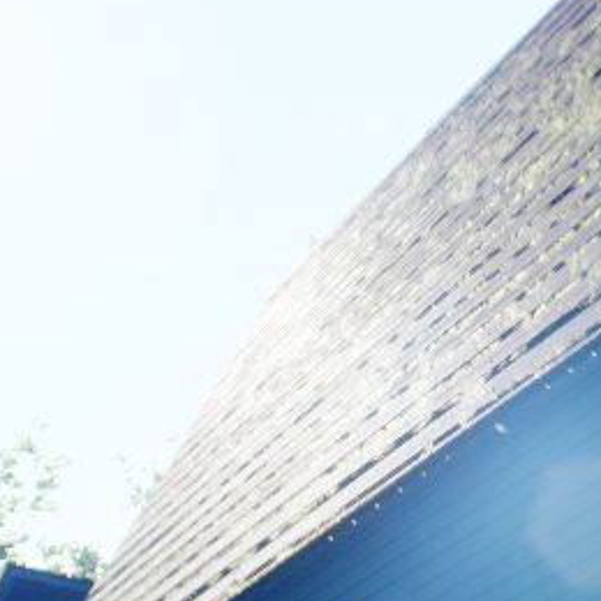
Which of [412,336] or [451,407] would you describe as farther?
[412,336]

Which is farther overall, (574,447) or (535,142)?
(535,142)

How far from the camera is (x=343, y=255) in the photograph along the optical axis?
38.5ft

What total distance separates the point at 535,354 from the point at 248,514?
14.3ft

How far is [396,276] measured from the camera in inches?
366

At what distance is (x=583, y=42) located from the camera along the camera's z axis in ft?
29.0

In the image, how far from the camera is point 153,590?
9754 millimetres

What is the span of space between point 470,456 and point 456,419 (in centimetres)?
44

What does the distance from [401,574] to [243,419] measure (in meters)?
4.64

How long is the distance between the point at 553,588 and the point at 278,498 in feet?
11.2

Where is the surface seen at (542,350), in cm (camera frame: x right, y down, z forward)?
(193, 39, 567)

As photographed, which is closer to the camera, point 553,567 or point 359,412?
point 553,567

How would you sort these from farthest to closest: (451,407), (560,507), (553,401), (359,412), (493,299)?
(359,412) → (493,299) → (451,407) → (560,507) → (553,401)

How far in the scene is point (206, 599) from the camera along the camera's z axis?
8.16 m

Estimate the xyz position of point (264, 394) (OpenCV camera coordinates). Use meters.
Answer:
(-0.45, 1.39, 10.84)

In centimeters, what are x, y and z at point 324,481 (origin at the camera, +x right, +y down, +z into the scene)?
(27, 187, 748)

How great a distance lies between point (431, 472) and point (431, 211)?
4.59 meters

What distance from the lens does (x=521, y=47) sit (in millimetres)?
10652

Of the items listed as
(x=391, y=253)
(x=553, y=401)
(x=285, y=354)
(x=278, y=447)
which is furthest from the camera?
(x=285, y=354)

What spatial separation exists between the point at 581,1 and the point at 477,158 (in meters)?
2.53

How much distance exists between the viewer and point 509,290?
6.70 meters

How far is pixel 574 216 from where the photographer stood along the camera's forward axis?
6.53m

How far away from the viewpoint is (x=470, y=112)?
10.8 metres
